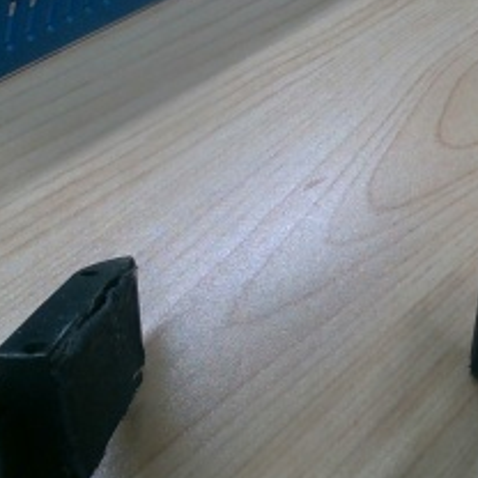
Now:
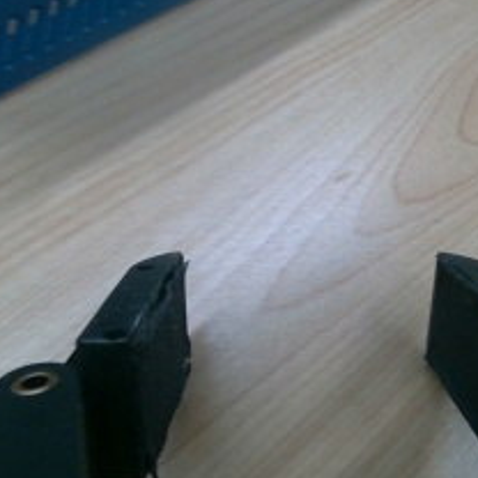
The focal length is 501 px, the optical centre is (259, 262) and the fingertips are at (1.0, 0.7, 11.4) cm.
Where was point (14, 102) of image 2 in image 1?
out of view
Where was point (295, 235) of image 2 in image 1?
[263, 244]
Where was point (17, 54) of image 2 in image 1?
out of view
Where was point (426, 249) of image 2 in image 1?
[399, 259]
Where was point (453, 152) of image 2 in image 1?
[431, 157]
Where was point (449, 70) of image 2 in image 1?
[428, 71]
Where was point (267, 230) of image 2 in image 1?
[234, 240]
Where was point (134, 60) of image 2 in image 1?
[100, 62]
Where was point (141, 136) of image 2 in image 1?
[105, 141]
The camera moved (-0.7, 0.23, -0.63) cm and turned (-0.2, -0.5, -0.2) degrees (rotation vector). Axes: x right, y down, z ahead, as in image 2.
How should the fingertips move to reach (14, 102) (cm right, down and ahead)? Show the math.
Match in image 1: out of view, so can't triangulate
Estimated depth: about 14.8 cm
Right of the camera = (x - centre x) * depth / focal length = (14 - 259) * 14.8 / 501 = -7.2 cm
Down from the camera = (y - centre y) * depth / focal length = (102 - 262) * 14.8 / 501 = -4.7 cm
From the fingertips = (right, down, depth) - fingertips = (-7.2, -4.7, 14.8) - (1.0, 0.7, 11.4) = (-8.2, -5.4, 3.4) cm
Would the fingertips close on that exact spot? no
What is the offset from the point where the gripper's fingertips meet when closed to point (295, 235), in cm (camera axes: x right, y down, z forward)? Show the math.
Match in image 1: (263, 244)
Lens distortion: small
Without the rotation = (263, 244) rotated by (0.2, 0.5, 0.2) degrees = (267, 242)
Disparity in x = 267 - 295 = -28 px
Pixels from centre = 267 - 259 = 8 px
Depth = (focal length * move right - pixels from centre * move ahead) / disparity = (501 * (-0.7) - 8 * (-0.63)) / (-28) = (-350.7 - (-5.04)) / (-28) = -345.66 / (-28) = 12.3 cm
Right of the camera = (x - centre x) * depth / focal length = (295 - 259) * 12.3 / 501 = 0.9 cm
Down from the camera = (y - centre y) * depth / focal length = (235 - 262) * 12.3 / 501 = -0.7 cm
From the fingertips = (right, down, depth) - fingertips = (0.9, -0.7, 12.3) - (1.0, 0.7, 11.4) = (-0.1, -1.4, 0.9) cm
Would the fingertips close on that exact spot? maybe
